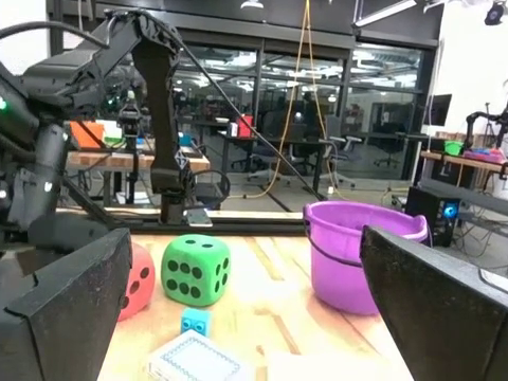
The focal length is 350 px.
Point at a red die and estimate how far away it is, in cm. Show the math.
Pixel: (143, 274)
Edge pixels: (134, 315), (145, 249)
Apparent size = √((145 − 134)² + (315 − 249)²) = 67 px
Actual size ≈ 8.5 cm
Distance from the camera = focal length × actual size / apparent size = 350 × 8.5 / 67 = 44.4 cm
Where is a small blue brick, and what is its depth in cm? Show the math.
Pixel: (195, 321)
Edge pixels: (181, 319), (210, 323)
Apparent size = √((210 − 181)² + (323 − 319)²) = 29 px
Actual size ≈ 3.4 cm
Distance from the camera = focal length × actual size / apparent size = 350 × 3.4 / 29 = 41.0 cm
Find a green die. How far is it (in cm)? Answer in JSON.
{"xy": [195, 262], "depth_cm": 46.2}
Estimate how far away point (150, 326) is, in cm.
42.9
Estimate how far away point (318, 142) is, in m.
3.919
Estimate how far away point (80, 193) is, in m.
0.678
